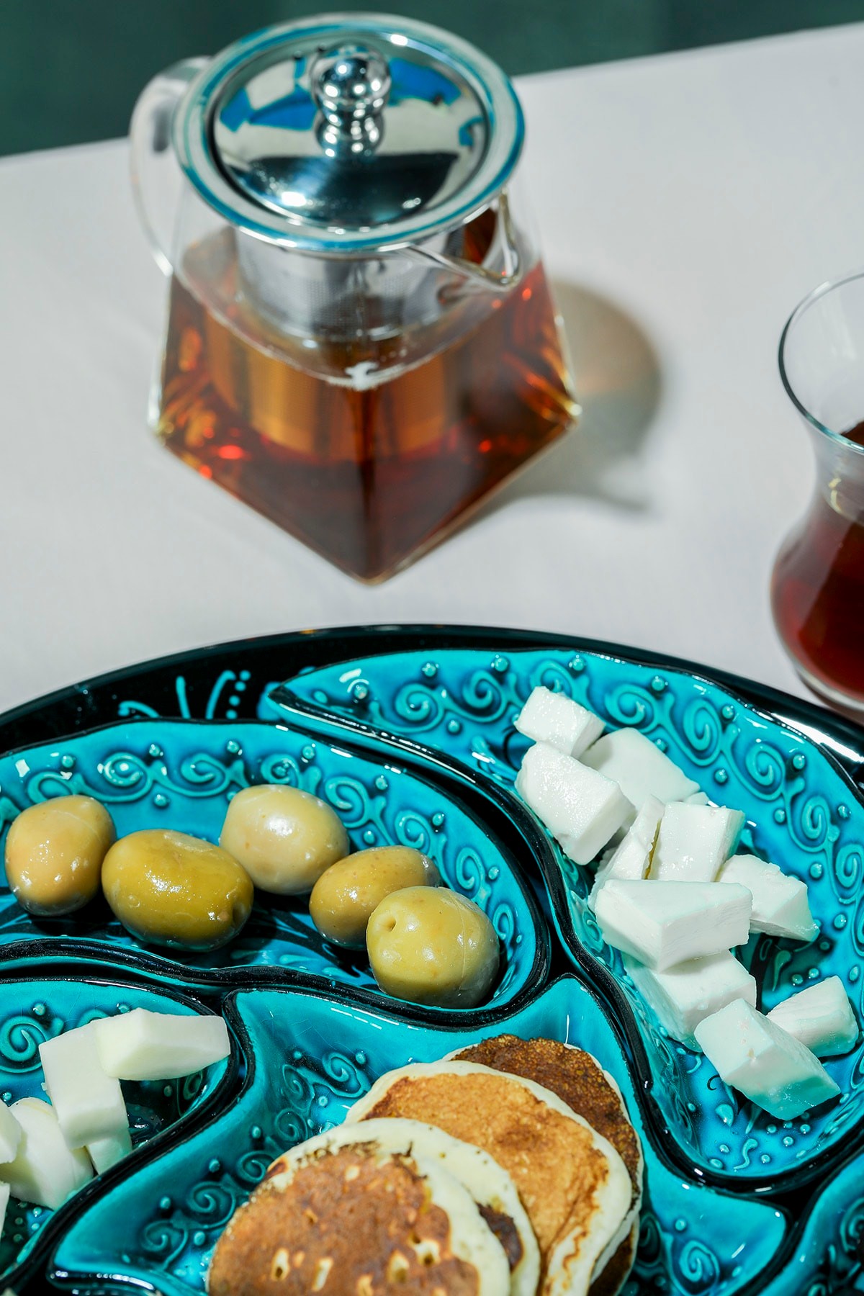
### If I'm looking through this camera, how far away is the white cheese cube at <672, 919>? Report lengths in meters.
About 0.397 m.

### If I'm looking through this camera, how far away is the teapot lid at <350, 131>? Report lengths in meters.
About 0.450 m.

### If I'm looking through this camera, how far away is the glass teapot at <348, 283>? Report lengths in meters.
About 0.459 m.

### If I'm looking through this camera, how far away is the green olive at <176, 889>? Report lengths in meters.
About 0.416 m.

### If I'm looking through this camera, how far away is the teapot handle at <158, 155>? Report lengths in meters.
About 0.522 m.

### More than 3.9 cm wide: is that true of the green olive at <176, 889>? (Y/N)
N.

